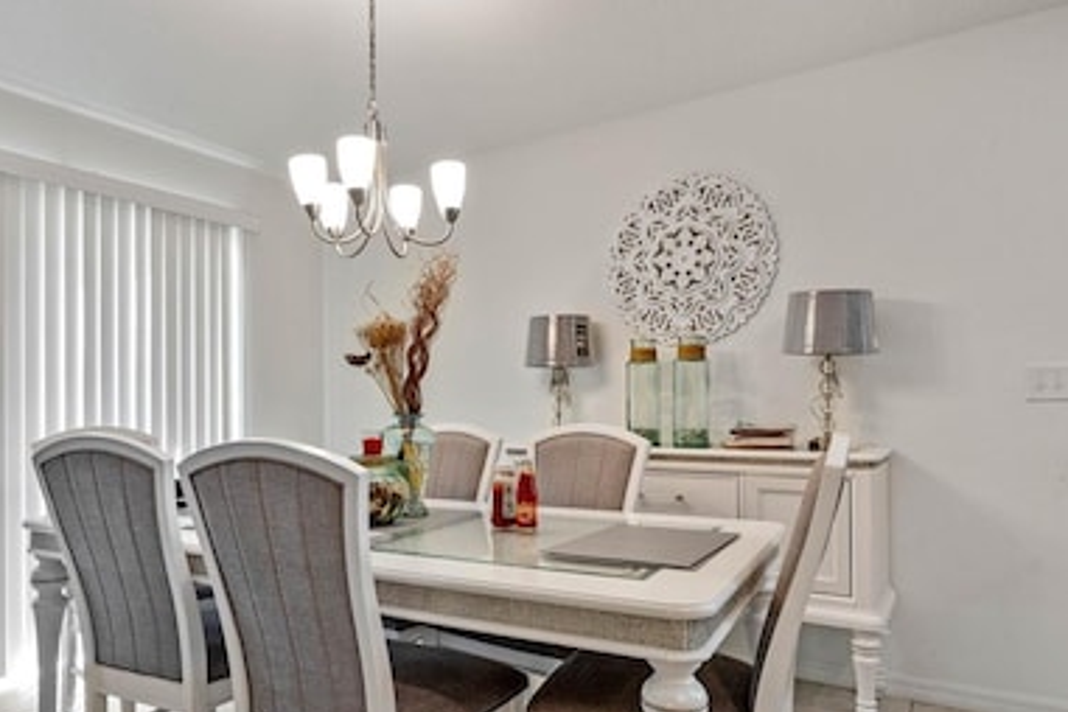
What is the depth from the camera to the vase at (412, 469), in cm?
222.9
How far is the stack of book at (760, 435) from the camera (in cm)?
284.4
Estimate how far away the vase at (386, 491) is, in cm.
215.2
